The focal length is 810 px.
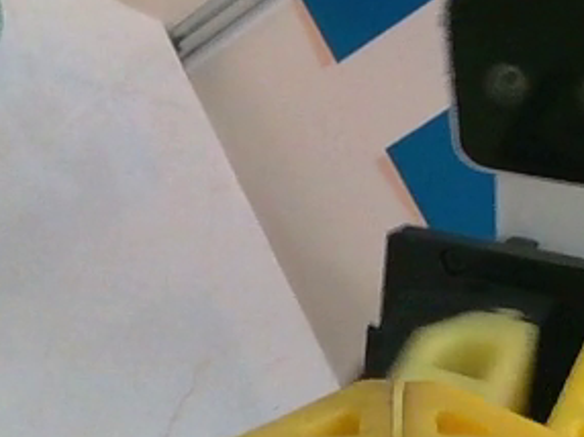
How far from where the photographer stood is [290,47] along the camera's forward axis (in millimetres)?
881

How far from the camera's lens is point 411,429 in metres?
0.080

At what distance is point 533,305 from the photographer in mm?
154

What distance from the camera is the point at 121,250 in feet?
1.876

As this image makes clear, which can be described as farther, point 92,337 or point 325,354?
point 325,354

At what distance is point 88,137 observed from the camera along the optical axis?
0.614m

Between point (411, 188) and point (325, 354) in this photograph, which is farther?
point (411, 188)

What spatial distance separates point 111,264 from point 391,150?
36.2 cm

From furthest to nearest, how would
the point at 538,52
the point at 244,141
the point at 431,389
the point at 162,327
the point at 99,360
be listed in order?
the point at 244,141
the point at 162,327
the point at 99,360
the point at 538,52
the point at 431,389

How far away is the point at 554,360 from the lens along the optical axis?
15.2 centimetres

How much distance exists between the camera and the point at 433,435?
79 millimetres

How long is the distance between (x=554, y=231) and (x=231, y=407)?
1.456 feet

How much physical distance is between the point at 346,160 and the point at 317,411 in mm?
763

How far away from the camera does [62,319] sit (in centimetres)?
48.6

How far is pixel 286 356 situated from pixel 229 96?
1.108 feet

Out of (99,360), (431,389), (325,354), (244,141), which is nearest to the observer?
(431,389)

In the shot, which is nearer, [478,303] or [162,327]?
[478,303]

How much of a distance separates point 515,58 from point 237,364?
0.501 meters

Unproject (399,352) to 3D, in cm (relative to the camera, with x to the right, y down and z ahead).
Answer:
(1.9, 2.3, 14.2)

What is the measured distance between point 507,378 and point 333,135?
2.380 ft

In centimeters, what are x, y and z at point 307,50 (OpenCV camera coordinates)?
(1.7, -18.5, 87.2)

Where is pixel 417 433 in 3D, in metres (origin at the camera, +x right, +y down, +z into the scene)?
(0.012, 0.021, 0.079)

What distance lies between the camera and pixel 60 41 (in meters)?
0.655
